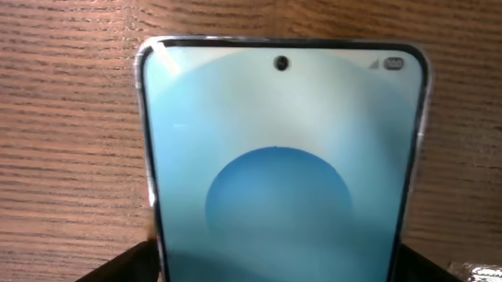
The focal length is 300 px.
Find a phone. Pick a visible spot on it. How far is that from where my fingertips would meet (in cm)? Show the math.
Where the fingertips would meet: pixel (274, 257), depth ≈ 9.5 cm
Phone: pixel (283, 118), depth ≈ 7.5 cm
Ahead = object depth − fingertip depth = 7.5 − 9.5 = -2.0 cm
Right of the fingertips ≈ 0.3 cm
Down from the fingertips ≈ -4.2 cm
Total distance = √(ahead² + right² + down²) = √((-2.0)² + 0.3² + (-4.2)²) = 4.7 cm
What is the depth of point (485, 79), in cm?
7.9
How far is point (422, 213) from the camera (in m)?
0.092
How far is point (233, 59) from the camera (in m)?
0.072
